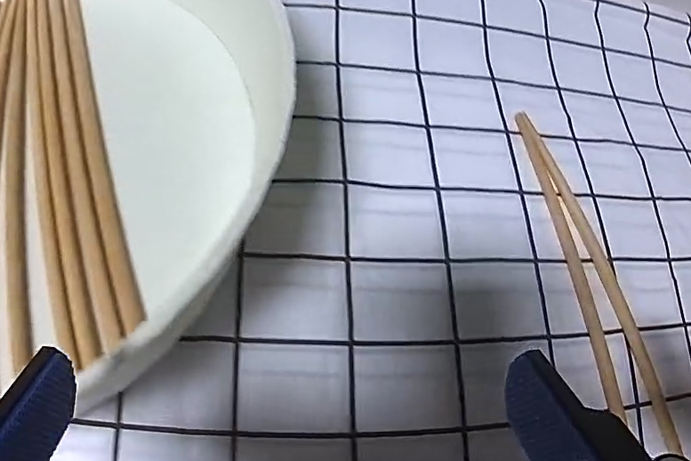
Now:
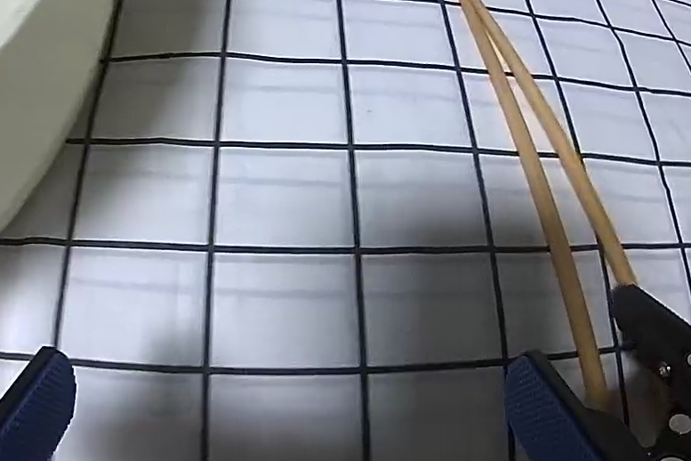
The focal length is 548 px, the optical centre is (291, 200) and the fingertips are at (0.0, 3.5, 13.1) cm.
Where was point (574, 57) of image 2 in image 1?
[607, 175]
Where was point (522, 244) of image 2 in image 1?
[569, 331]
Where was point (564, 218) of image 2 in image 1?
[599, 309]
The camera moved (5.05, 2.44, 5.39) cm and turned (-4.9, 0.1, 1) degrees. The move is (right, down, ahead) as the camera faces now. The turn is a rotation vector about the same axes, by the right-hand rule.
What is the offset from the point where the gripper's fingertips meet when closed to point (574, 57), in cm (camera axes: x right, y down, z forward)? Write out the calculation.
Match in image 1: (607, 175)
Lens distortion: too large to triangulate
Depth by eye ≈ 22.1 cm
Right of the camera ≈ 13.0 cm
Down from the camera ≈ -6.6 cm
Offset = (right, down, depth) - fingertips = (13.0, -6.6, 22.1) - (0.0, 3.5, 13.1) = (13.0, -10.1, 9.0) cm
If I closed now, would that point be between the fingertips? no
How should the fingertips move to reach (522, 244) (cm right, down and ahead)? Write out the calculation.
Match in image 1: (569, 331)
Lens distortion: too large to triangulate
Depth by eye ≈ 18.0 cm
Right of the camera ≈ 8.1 cm
Down from the camera ≈ 1.5 cm
Offset = (right, down, depth) - fingertips = (8.1, 1.5, 18.0) - (0.0, 3.5, 13.1) = (8.1, -2.0, 4.9) cm
If I closed now, would that point be between the fingertips? no
